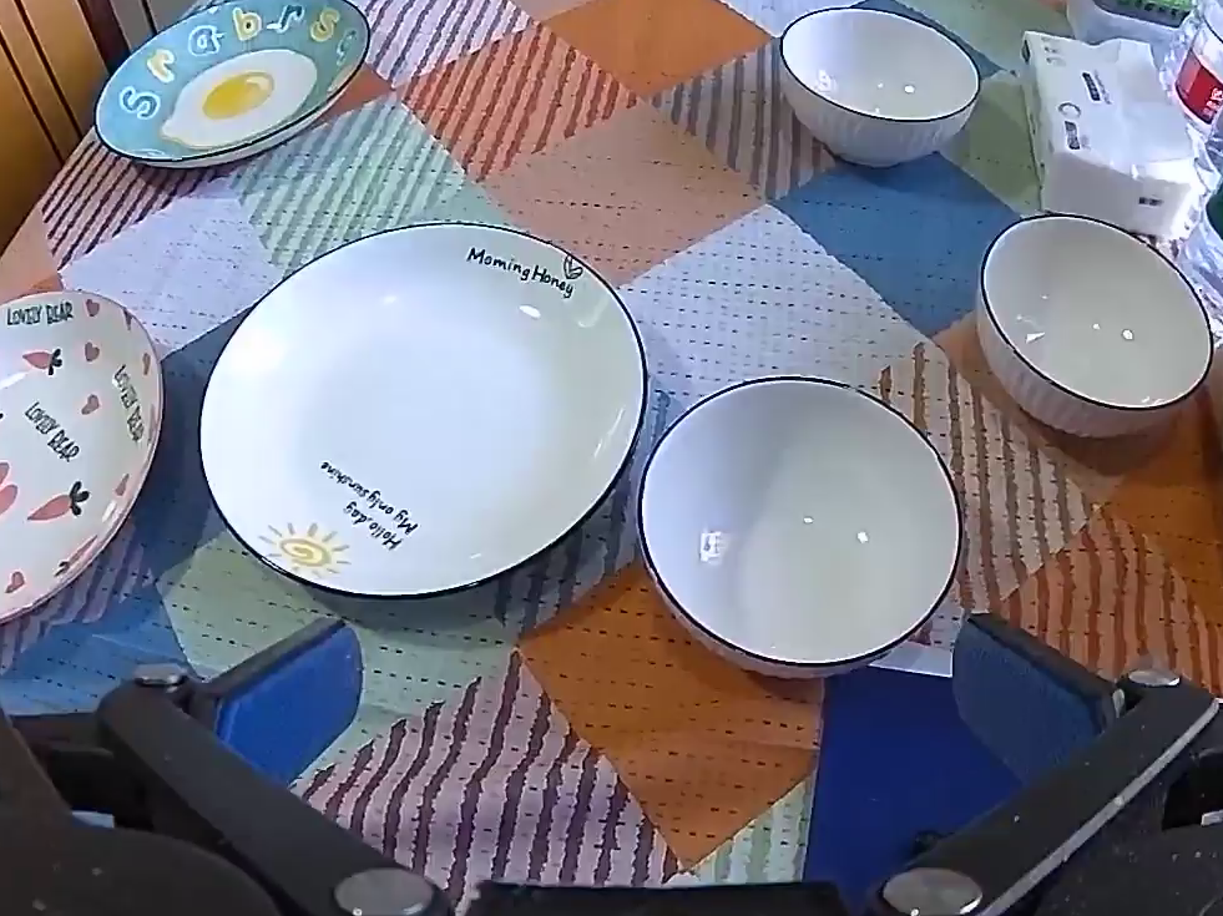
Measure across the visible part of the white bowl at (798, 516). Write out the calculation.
True size ≈ 11.6 cm
Opposite edges: (674, 612), (921, 436)
Size in pixels = √((921 − 674)² + (612 − 436)²) = 303 px
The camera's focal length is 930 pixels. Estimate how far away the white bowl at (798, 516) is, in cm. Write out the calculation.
Depth = focal length × true size ÷ size in pixels = 930 × 11.6 ÷ 303 = 35.6 cm
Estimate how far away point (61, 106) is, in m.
0.706
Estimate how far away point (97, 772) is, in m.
0.076
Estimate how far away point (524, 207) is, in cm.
50.6
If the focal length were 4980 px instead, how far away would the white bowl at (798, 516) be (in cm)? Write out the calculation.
Depth = focal length × true size ÷ size in pixels = 4980 × 11.6 ÷ 303 = 190.7 cm
